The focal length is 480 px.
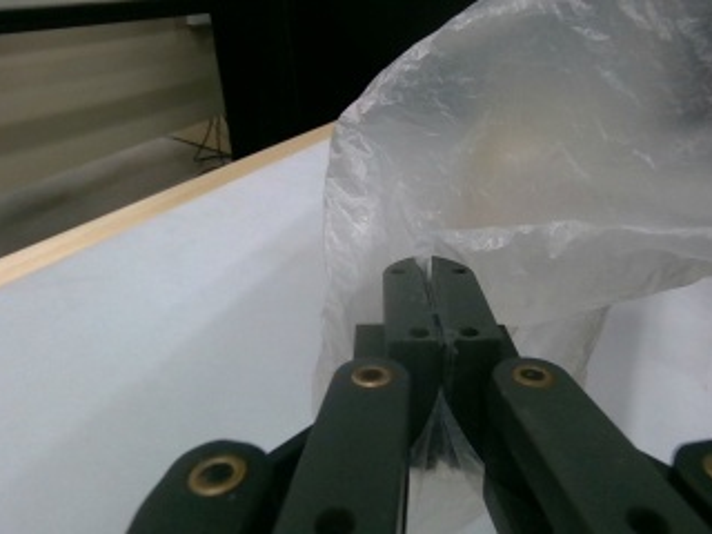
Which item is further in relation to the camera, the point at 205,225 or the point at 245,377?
the point at 205,225

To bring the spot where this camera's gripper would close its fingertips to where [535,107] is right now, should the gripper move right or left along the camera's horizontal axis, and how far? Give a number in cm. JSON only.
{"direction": "right", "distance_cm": 5.0}

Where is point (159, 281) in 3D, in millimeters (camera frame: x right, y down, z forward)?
(-154, 11, 383)

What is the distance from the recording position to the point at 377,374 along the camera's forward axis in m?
0.073

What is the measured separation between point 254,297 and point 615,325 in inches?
11.01

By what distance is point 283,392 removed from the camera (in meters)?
0.301

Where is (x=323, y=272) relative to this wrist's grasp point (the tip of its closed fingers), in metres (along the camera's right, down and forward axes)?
(-0.042, -0.002, 0.295)

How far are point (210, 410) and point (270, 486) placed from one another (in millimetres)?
250

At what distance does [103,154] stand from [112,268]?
4.845ft

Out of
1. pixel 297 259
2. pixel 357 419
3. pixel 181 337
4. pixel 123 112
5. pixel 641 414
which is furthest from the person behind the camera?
pixel 123 112

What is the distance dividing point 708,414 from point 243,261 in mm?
353

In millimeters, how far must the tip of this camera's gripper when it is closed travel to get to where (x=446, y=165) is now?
71

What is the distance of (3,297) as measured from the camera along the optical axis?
14.19 inches

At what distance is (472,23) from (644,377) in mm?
270

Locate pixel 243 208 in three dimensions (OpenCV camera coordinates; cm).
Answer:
(-11.2, -5.9, 48.8)

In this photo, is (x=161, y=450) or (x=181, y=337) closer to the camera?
(x=161, y=450)

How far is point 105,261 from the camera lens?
0.402 m

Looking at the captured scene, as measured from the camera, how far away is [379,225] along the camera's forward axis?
16.0 centimetres

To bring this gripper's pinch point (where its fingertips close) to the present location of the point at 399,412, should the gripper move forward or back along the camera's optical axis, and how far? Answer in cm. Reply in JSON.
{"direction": "back", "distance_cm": 4.9}

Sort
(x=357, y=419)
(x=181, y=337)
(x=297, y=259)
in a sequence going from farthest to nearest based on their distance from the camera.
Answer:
(x=297, y=259)
(x=181, y=337)
(x=357, y=419)

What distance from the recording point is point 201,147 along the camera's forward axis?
7.784ft

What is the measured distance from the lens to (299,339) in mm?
339

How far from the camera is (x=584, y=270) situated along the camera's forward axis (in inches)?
6.18

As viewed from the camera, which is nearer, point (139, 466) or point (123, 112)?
point (139, 466)

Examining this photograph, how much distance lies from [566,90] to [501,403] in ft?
0.479

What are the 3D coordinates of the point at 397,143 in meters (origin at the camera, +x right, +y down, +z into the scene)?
(0.015, -0.043, 0.168)

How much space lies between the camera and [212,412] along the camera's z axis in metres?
0.287
